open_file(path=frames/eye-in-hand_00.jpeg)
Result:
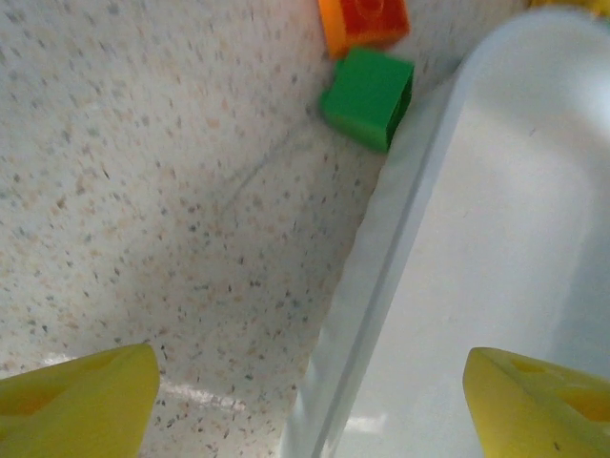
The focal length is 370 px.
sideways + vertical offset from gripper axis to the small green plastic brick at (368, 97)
For a straight-on approach to the small green plastic brick at (368, 97), shift the end effector 2.4 centimeters right and 5.0 centimeters up.
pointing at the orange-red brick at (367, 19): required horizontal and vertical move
Before approaching the orange-red brick at (367, 19), the arm must first move 2.5 centimeters right and 8.1 centimeters up.
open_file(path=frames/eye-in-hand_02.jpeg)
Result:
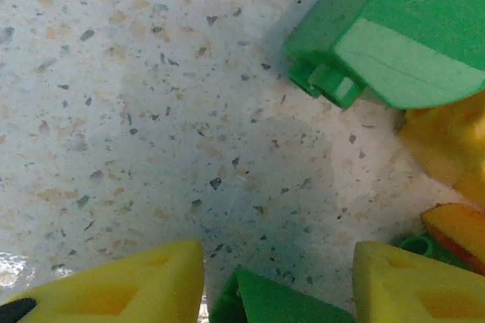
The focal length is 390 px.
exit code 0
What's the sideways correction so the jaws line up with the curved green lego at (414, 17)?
With respect to the gripper tips, the lateral displacement of the curved green lego at (414, 17) is 2.2 centimeters right.
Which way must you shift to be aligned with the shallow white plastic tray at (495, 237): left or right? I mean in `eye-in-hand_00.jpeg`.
Horizontally, the shallow white plastic tray at (495, 237) is offset from the gripper to the right.
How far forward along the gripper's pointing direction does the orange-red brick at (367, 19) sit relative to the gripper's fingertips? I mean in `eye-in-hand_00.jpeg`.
The approach-axis offset between the TCP and the orange-red brick at (367, 19) is 12.4 centimeters.
